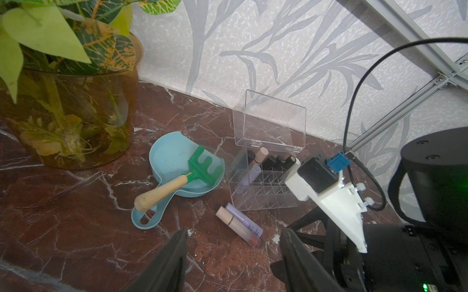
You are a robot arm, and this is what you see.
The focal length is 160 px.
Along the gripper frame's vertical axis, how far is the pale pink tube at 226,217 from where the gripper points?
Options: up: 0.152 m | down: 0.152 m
down: 0.152 m

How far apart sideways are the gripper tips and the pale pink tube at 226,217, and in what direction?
left: 0.011 m

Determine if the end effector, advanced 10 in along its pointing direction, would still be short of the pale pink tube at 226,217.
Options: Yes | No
No

